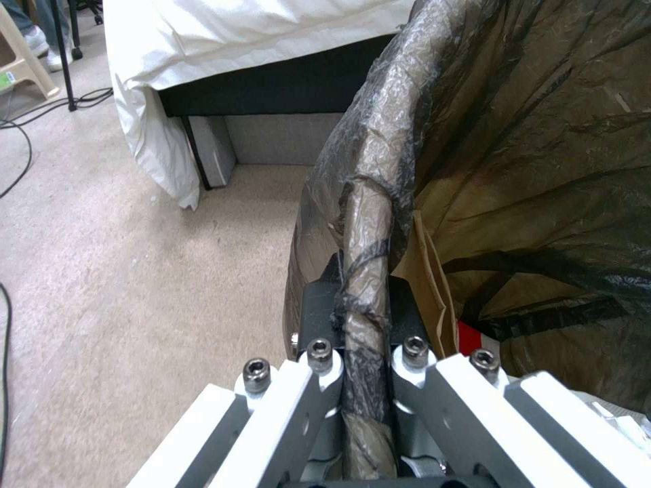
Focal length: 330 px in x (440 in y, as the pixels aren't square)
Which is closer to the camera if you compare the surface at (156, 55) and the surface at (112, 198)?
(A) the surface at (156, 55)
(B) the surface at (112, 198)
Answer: A
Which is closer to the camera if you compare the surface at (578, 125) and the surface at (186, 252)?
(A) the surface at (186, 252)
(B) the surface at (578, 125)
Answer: B
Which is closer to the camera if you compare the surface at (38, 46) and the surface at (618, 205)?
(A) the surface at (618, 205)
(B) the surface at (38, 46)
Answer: A
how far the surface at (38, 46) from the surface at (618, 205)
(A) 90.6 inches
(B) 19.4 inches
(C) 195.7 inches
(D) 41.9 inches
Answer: A
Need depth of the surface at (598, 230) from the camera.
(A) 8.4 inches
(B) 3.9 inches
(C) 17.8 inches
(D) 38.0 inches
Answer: A
